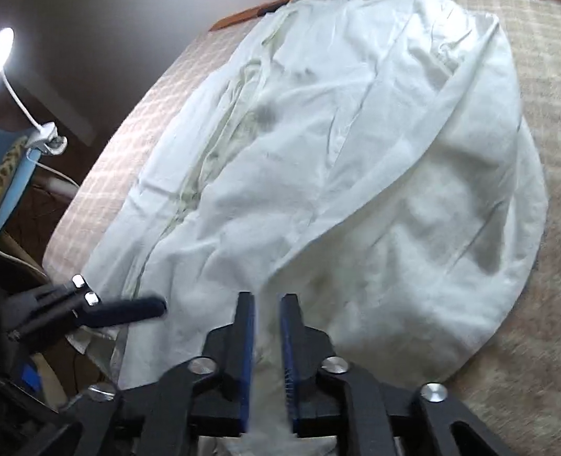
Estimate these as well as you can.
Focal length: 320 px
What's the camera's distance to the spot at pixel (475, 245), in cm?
16.5 centimeters.
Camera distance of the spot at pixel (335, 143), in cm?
24.1 centimeters.
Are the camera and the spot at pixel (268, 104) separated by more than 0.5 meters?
Nope.
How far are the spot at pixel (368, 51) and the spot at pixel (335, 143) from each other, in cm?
14.7 centimeters.
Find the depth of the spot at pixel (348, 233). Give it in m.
0.195 meters.
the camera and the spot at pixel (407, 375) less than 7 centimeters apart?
Nope.
